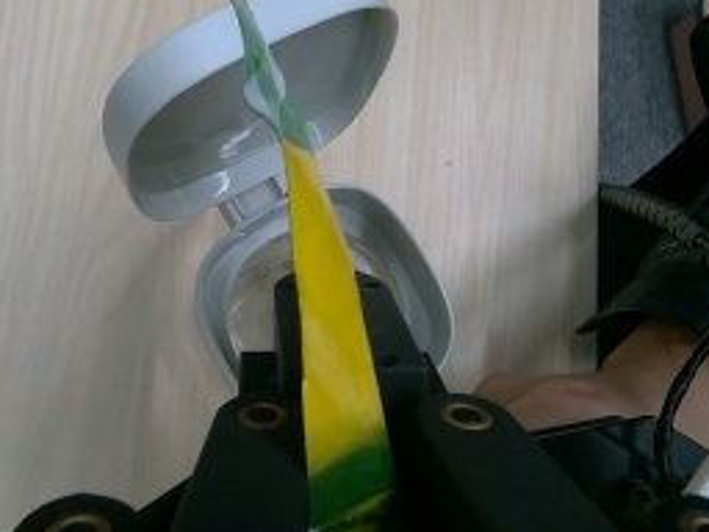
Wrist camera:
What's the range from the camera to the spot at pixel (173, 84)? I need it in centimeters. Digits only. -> 11.4
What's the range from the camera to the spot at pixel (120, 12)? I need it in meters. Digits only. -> 0.295
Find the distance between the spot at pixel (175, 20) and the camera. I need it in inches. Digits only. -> 11.9
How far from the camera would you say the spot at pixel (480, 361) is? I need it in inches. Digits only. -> 12.0
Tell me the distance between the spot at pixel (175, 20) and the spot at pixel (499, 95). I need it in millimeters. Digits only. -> 176
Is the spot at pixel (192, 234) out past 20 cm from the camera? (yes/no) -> yes
